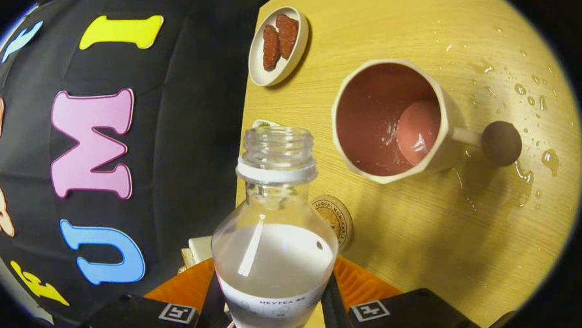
Give me the range from the camera to the bottle. (in millimeters)
Not visible? Then just say "NOT_FOUND".

~84 millimeters

What's the camera depth reading for the black cloth wall near (178, 121)? (in millimeters)
Not visible? Then just say "NOT_FOUND".

~557 millimeters

Find the real distance, not the image one, between the spot at (296, 182) and the spot at (263, 72). (in millimeters)

~425 millimeters

Depth to the small dish, please. (in millimeters)
Not visible? Then just say "NOT_FOUND".

~370 millimeters

Find the cup and give the pixel. Not visible? Then just say "NOT_FOUND".

(394, 121)

